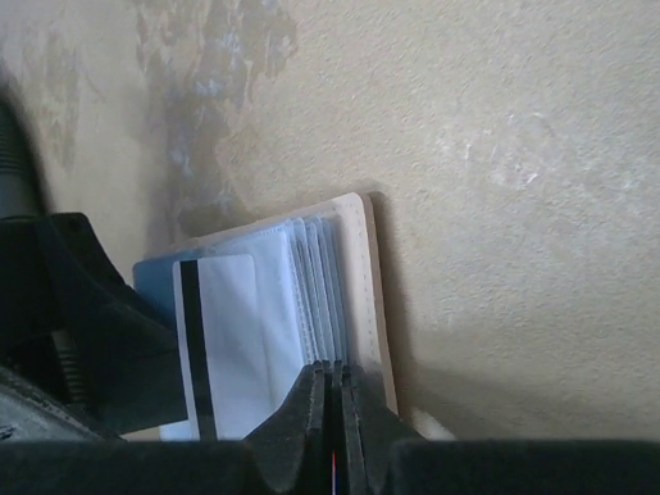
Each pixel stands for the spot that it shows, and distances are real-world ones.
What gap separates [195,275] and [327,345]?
0.224 feet

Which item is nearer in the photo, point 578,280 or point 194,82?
point 578,280

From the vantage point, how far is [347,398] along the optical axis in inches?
4.51

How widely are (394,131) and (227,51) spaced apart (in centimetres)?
9.0

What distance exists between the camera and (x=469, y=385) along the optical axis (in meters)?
0.134

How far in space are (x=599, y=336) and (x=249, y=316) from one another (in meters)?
0.109

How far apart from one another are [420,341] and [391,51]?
0.076 meters

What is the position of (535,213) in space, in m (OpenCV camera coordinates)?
(0.044, -0.007, 0.117)

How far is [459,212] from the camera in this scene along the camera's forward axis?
13.2 centimetres

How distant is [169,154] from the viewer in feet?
0.816

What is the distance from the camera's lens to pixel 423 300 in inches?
5.65

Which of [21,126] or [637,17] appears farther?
[21,126]

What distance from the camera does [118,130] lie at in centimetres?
29.2

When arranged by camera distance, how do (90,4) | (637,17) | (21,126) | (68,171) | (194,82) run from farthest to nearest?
(21,126) > (68,171) > (90,4) > (194,82) > (637,17)

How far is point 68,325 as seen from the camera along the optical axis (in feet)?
0.739

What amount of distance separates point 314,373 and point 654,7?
0.335 ft

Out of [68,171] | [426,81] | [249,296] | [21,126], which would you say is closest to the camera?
[426,81]

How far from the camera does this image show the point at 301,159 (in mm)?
177

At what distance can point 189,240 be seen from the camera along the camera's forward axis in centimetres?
24.1

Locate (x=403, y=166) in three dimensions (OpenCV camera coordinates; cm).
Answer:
(1.9, -2.1, 14.4)

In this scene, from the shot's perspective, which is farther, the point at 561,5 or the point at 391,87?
the point at 391,87

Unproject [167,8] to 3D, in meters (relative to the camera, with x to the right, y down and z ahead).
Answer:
(-0.070, -0.103, 0.240)

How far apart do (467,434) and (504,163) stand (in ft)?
0.218
